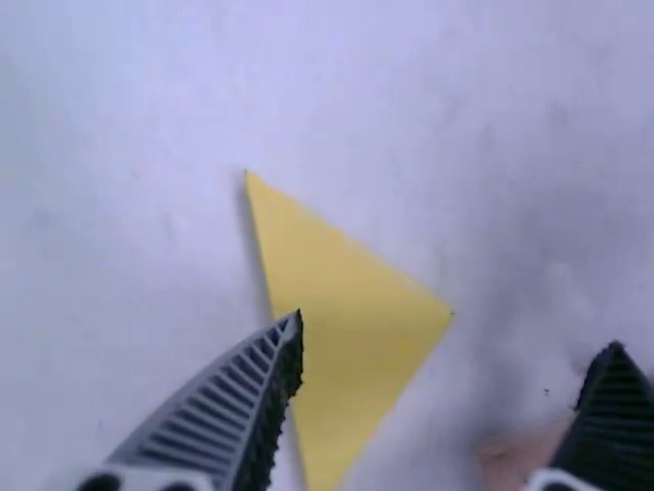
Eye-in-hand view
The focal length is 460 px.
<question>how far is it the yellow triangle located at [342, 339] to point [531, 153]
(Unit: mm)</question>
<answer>Straight line: 72 mm.</answer>
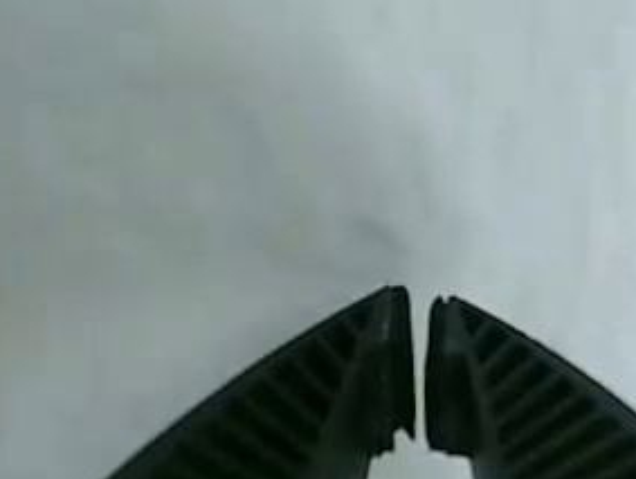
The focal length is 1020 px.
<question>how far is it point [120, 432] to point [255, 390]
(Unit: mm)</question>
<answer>Straight line: 50 mm.</answer>
